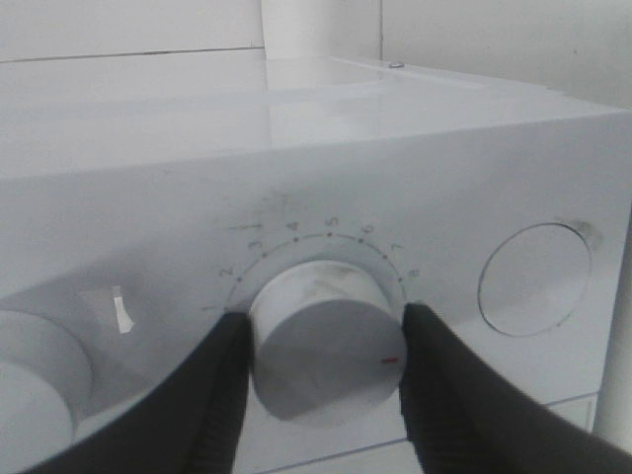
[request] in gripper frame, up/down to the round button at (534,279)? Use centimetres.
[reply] up by 0.8 centimetres
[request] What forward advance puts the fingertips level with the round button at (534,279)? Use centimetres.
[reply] 1.8 centimetres
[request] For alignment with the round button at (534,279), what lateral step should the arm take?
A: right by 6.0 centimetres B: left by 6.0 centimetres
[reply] A
